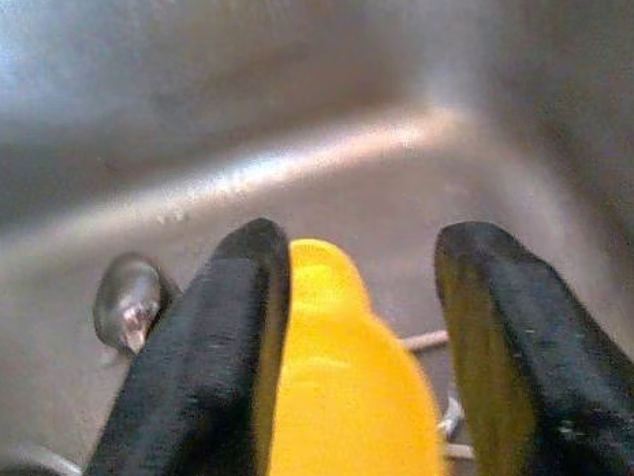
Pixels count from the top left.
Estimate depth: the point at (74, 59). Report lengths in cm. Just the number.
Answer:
23.3
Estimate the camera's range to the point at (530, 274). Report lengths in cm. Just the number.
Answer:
7.4
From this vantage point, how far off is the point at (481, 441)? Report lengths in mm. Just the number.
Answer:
79
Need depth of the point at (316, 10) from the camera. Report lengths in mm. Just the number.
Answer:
232
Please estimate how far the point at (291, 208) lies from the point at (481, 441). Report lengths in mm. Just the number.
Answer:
218
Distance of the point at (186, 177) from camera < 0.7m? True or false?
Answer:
true
